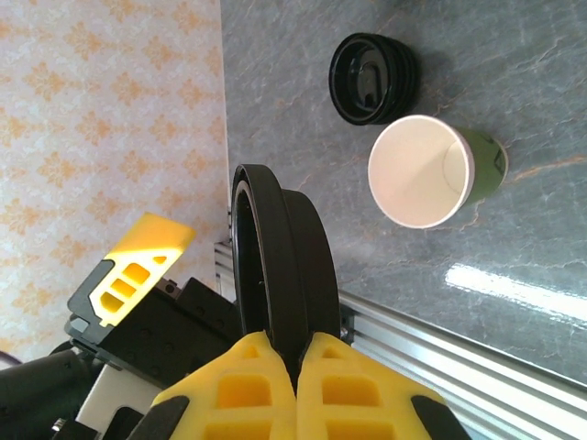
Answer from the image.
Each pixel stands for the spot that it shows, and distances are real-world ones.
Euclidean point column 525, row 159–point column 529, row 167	0.8 centimetres
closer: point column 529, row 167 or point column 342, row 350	Point column 342, row 350
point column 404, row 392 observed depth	6.2 centimetres
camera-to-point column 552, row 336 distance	31.8 centimetres
